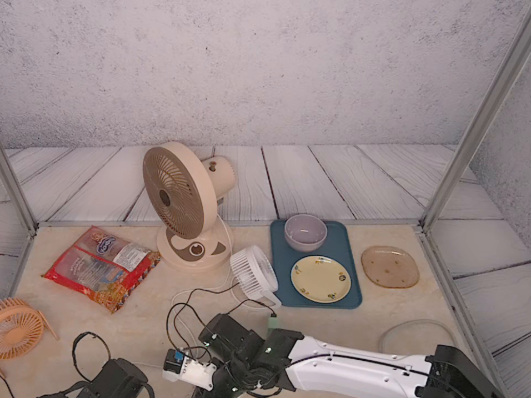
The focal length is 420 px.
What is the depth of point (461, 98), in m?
0.986
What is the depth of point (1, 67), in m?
0.923
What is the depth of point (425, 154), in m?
1.099
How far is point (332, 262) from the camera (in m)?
1.111
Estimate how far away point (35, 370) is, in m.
0.941
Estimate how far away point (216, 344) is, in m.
0.658
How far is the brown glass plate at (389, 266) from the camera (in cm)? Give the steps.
Endpoints: (361, 266), (417, 266)
Real size ≈ 14.6 cm
Size in the image = 417 − 361 = 56 px
Distance = focal length × real size ÷ size in the image = 420 × 14.6 ÷ 56 = 109.5 cm
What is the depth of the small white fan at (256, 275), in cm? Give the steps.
Endpoints: (242, 248), (269, 302)
Real size ≈ 14.7 cm
Size in the image = √((269 − 242)² + (302 − 248)²) = 60 px
Distance = focal length × real size ÷ size in the image = 420 × 14.7 ÷ 60 = 102.9 cm
